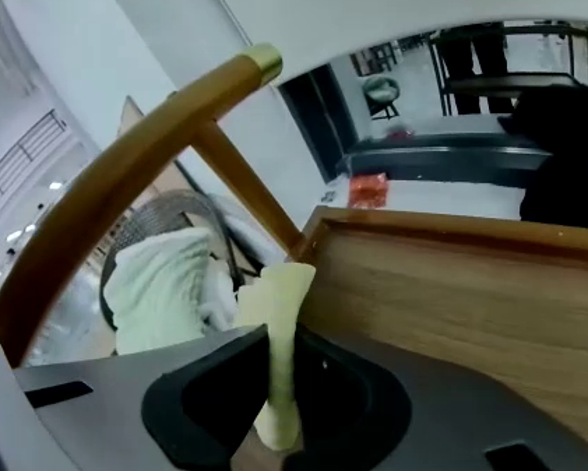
distance from camera to the slanted wooden pole at (x=126, y=196)	7.4 cm.
the pale yellow cloth at (x=277, y=343) distance from viewpoint	9.8 cm.
straight-line distance the pale yellow cloth at (x=277, y=343) to the slanted wooden pole at (x=126, y=196)	9.7 cm.
est. distance the point at (x=349, y=236) to the point at (x=116, y=278)	68.8 cm.
